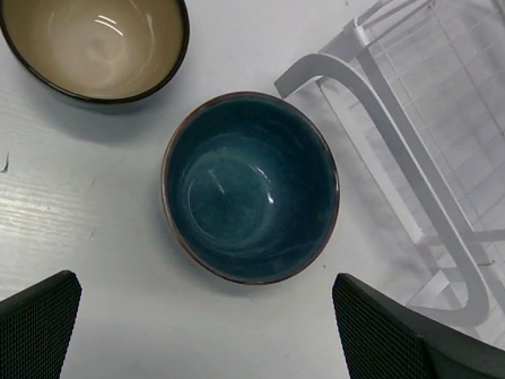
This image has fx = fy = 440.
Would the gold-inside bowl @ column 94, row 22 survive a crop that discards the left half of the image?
no

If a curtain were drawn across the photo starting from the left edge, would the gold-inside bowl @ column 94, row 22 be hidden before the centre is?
yes

